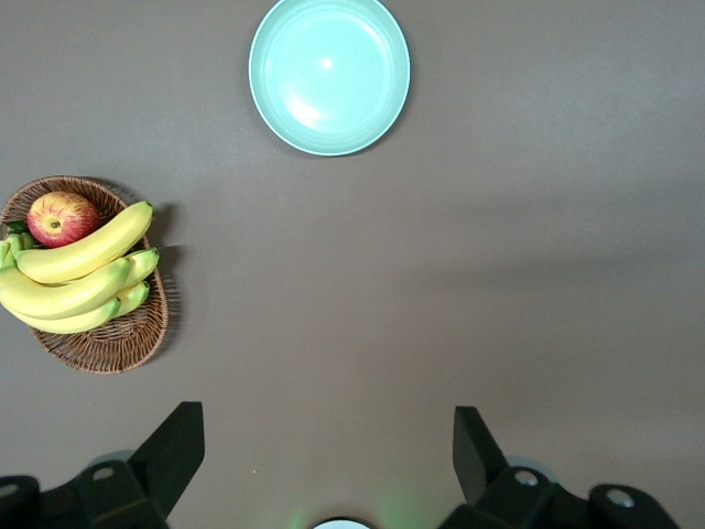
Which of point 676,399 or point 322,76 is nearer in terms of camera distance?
point 322,76

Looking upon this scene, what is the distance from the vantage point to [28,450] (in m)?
0.668

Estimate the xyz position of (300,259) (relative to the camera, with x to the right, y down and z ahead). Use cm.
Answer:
(-7.8, -1.4, 59.9)

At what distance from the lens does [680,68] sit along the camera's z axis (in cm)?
54.5

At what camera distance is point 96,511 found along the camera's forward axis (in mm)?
91

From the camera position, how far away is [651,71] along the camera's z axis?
545mm

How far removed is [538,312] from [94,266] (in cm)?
59.7

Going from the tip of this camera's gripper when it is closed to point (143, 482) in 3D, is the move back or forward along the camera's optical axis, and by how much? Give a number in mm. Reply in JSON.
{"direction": "back", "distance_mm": 51}

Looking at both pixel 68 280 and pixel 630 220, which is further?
pixel 630 220

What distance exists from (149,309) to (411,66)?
1.595 ft

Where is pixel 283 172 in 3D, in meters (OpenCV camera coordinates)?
(-0.097, -0.130, 0.573)

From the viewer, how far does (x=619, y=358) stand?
0.632 meters

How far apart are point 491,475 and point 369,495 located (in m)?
0.652

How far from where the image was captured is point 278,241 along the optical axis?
1.947 ft

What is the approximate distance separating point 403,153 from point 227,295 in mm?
316

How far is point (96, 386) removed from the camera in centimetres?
64.3

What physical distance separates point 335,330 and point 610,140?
0.455 metres

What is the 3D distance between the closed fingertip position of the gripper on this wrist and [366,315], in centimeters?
45.4

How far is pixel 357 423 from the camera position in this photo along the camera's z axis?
65.6 cm

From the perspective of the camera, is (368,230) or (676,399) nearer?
(368,230)

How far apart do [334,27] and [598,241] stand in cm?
45.6

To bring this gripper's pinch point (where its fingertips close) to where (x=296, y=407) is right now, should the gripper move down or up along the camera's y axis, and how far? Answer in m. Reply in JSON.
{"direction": "down", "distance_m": 0.148}

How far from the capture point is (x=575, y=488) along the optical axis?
0.681m

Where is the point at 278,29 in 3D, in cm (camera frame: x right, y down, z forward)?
(-9.6, -29.6, 52.3)

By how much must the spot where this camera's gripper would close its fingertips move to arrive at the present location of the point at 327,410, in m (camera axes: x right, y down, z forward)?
(-0.033, 0.154, 0.487)

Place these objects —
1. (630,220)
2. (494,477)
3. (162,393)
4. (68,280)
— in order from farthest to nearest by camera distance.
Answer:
(162,393), (630,220), (68,280), (494,477)

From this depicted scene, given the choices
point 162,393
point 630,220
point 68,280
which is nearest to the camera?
point 68,280
